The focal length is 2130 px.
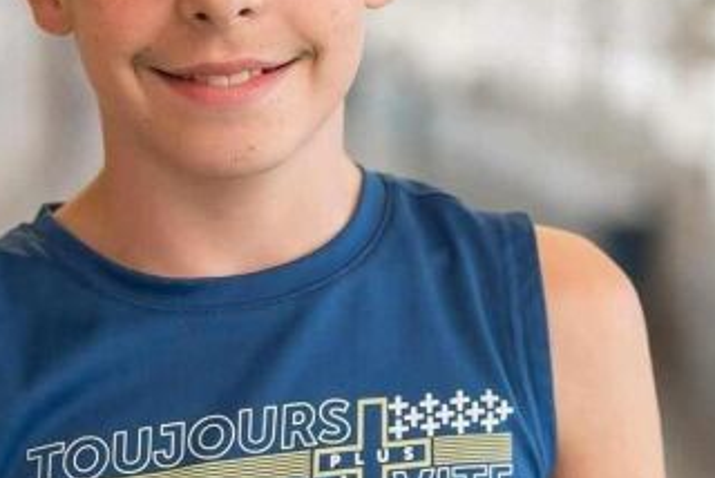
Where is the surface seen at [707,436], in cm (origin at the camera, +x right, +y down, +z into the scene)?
(155, 88, 958)

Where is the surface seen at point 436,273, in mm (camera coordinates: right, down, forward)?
(53, 23, 1442)

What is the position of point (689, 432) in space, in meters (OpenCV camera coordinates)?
(1.49, 0.87, 9.69)

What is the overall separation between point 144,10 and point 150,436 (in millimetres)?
274

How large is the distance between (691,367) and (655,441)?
32.3 feet

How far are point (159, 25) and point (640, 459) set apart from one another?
43 cm

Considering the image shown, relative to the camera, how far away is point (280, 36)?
54.6 inches

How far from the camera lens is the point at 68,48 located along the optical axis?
21974 mm

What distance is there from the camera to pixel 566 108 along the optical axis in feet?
64.4

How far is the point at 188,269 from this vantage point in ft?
4.66

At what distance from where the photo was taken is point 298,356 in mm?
1383

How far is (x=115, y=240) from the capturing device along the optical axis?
1438mm

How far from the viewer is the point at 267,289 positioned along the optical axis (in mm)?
1409

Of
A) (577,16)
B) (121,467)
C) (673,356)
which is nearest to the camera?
(121,467)

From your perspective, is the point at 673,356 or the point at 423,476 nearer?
the point at 423,476

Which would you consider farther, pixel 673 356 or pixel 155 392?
pixel 673 356

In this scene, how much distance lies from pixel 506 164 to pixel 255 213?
17.0 meters

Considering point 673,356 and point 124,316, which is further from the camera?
point 673,356

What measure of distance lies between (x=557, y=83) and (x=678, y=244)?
6.80 m

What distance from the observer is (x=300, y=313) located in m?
1.40

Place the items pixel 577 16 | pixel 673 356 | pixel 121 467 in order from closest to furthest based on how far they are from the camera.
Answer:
pixel 121 467 → pixel 673 356 → pixel 577 16

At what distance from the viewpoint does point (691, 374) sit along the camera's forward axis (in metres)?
11.0

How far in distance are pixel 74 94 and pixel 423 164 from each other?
12.9 feet
